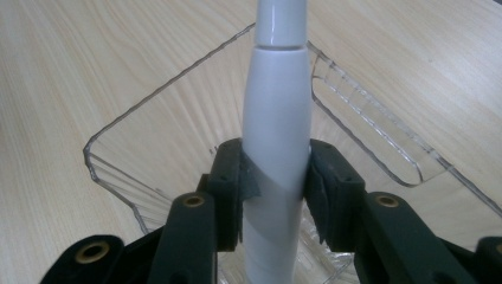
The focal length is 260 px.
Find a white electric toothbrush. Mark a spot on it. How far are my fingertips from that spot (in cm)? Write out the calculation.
Where the fingertips would meet: at (270, 157), depth ≈ 11.2 cm
White electric toothbrush: at (276, 127), depth ≈ 8.2 cm
Ahead = object depth - fingertip depth = 8.2 - 11.2 = -3.0 cm
Right of the fingertips ≈ -0.1 cm
Down from the fingertips ≈ -1.1 cm
Total distance = √(ahead² + right² + down²) = √((-3.0)² + (-0.1)² + (-1.1)²) = 3.2 cm
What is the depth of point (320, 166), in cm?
8.4
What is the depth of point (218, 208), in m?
0.072
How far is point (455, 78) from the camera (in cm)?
21.9
